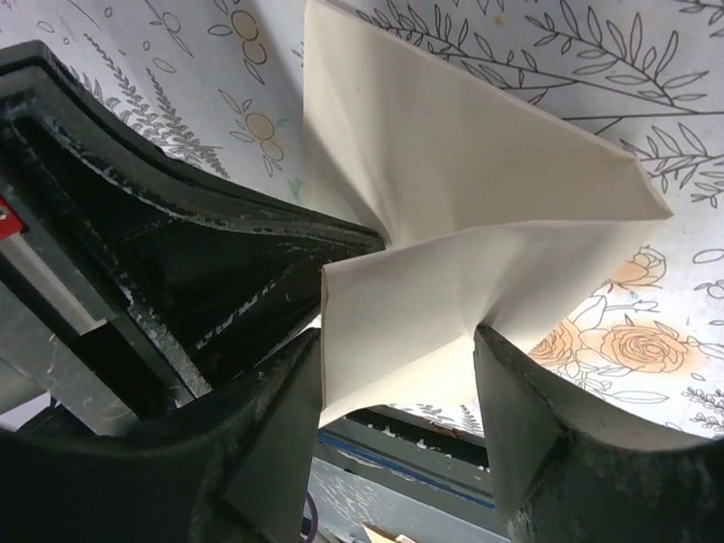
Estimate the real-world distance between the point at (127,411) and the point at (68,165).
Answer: They're about 6.3 cm apart.
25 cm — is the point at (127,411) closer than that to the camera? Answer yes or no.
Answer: Yes
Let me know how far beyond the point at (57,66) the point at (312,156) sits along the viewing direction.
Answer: The point at (312,156) is 4.7 cm farther back.
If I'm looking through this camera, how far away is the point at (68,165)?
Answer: The point at (68,165) sits about 11.0 cm away.
